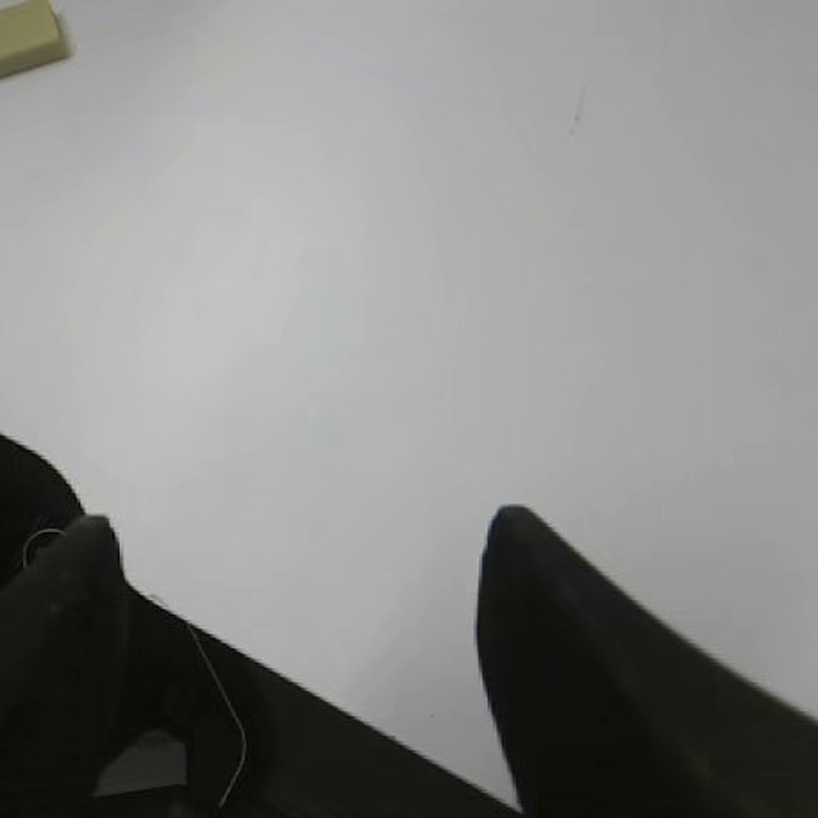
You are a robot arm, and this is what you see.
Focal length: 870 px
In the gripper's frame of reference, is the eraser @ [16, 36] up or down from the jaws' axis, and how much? 5.9 cm up
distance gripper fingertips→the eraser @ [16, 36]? about 28.6 cm
